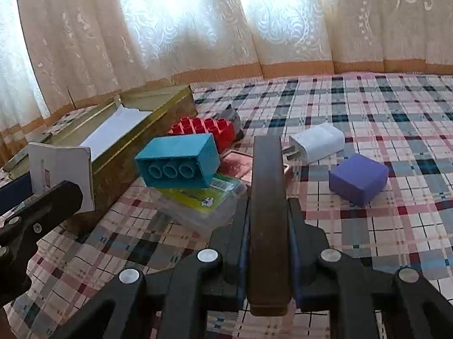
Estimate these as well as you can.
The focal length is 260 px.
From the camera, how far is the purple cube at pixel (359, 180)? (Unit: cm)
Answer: 19.4 cm
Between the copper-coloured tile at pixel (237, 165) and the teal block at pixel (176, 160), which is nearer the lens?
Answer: The teal block
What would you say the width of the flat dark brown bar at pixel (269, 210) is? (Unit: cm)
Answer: 1.5 cm
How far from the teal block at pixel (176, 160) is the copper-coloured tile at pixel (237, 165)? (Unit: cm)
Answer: 6.1 cm
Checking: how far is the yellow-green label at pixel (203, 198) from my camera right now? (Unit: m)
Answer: 0.192 m
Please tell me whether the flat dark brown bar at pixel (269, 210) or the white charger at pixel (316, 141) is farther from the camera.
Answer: The white charger
